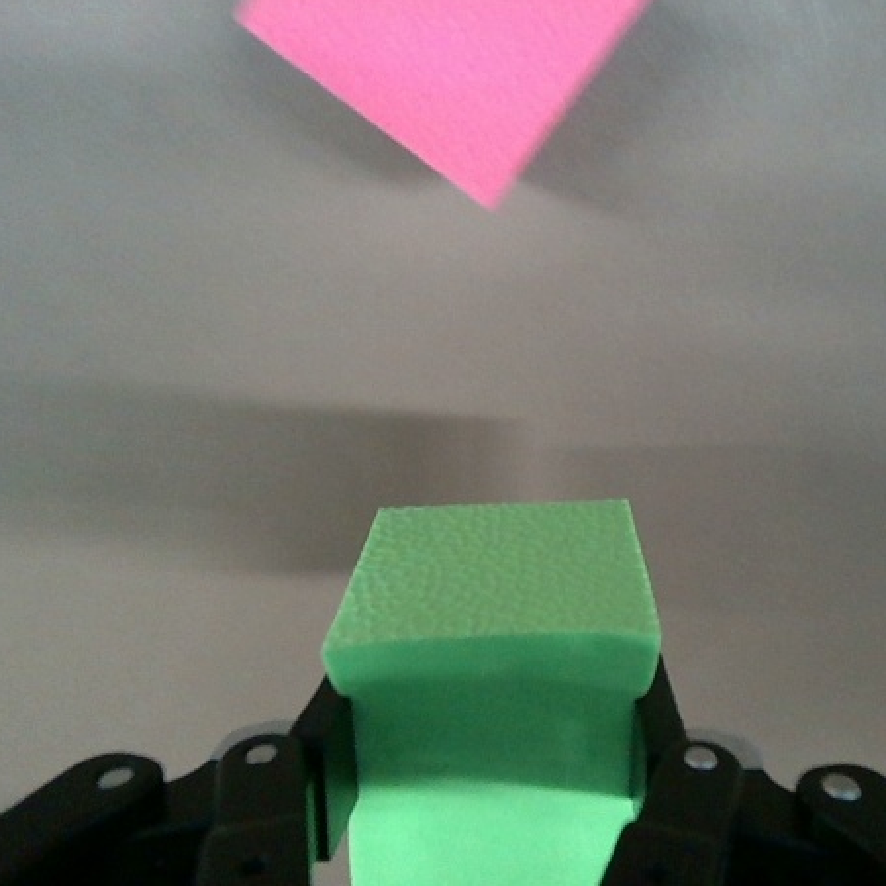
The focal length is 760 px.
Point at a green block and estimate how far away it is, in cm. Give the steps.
Position in the image: (492, 645)
Opposite edges: (346, 695), (642, 692)
Span in the image = sqrt((642 - 346)^2 + (695 - 692)^2) = 296 px
Actual span: about 5.3 cm
Depth = focal length * actual span / span in the image = 760 * 5.3 / 296 = 13.6 cm
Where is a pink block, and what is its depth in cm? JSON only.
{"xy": [461, 48], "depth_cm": 14.7}
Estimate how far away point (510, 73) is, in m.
0.149
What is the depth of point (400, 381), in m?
0.243
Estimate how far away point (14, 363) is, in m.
0.232
